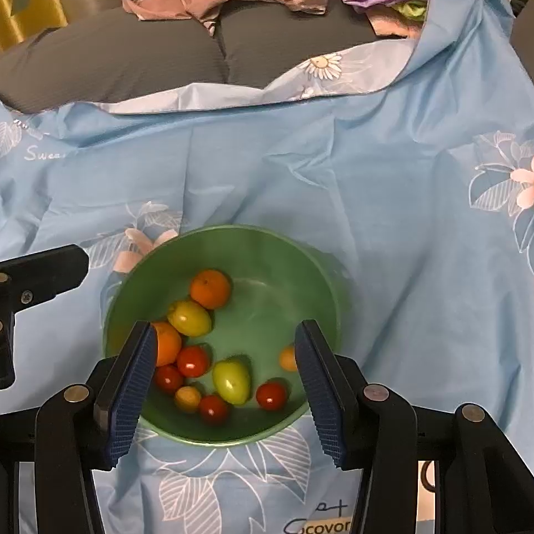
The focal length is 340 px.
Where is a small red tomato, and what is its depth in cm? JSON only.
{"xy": [272, 394], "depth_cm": 28.2}
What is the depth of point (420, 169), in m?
0.457
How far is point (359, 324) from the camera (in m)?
0.330
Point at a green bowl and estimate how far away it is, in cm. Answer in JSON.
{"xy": [281, 281], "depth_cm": 34.4}
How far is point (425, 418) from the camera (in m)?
0.069
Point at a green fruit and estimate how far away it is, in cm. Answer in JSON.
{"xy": [229, 374], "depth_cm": 29.4}
